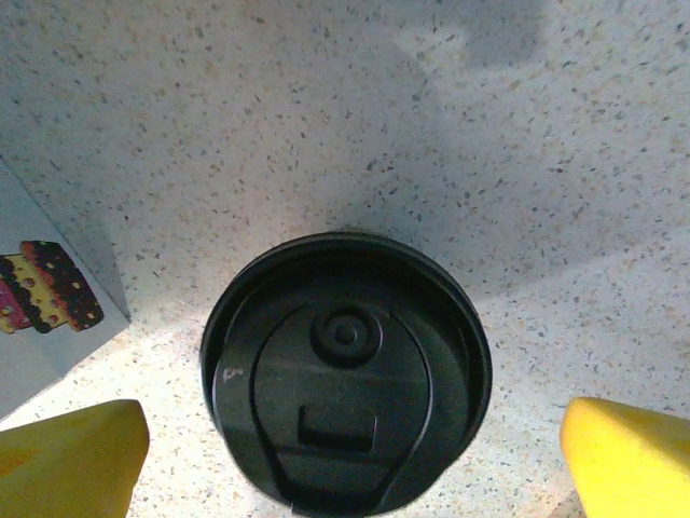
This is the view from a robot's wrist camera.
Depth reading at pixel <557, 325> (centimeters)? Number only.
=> 21
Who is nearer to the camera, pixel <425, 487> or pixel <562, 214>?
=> pixel <425, 487>
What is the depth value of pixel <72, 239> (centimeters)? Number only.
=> 22
